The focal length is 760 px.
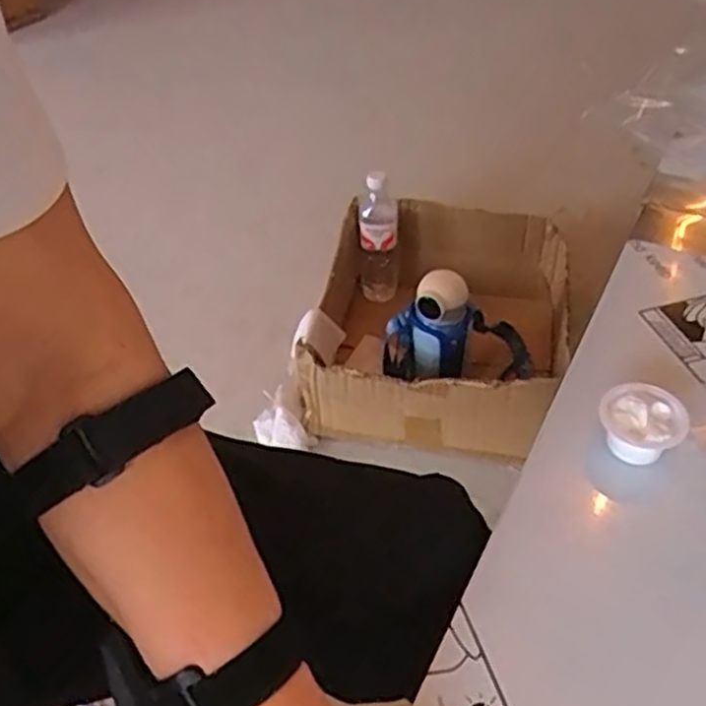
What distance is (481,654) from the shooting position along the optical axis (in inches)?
15.63

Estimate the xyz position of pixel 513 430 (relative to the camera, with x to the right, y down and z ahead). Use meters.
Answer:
(0.206, 0.100, 0.969)

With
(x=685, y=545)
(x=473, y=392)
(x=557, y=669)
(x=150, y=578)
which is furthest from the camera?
(x=473, y=392)

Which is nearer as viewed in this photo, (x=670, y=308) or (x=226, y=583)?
(x=226, y=583)

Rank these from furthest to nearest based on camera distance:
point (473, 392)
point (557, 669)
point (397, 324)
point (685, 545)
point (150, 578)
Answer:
point (397, 324) → point (473, 392) → point (685, 545) → point (557, 669) → point (150, 578)

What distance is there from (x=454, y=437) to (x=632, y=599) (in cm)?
58.3

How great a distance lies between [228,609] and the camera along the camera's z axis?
319 mm

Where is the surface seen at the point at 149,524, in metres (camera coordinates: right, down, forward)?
(-0.082, 0.069, 0.310)

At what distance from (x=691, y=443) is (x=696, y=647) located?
5.38 inches

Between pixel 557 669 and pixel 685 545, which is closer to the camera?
pixel 557 669

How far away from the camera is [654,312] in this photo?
0.577 metres

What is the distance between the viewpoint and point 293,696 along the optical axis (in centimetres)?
32.4

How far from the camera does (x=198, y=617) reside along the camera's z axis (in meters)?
0.312

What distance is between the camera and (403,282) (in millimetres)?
1250

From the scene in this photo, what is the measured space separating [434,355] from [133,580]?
0.732 meters

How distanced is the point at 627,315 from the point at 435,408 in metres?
0.431

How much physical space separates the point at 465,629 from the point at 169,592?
17.4cm

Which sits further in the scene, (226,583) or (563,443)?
(563,443)

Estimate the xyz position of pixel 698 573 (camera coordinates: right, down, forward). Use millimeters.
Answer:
(196, 125, 425)

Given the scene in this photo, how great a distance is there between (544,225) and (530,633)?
2.822 ft

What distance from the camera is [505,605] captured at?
42.6 centimetres

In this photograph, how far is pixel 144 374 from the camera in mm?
318

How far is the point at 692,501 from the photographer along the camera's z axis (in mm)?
457
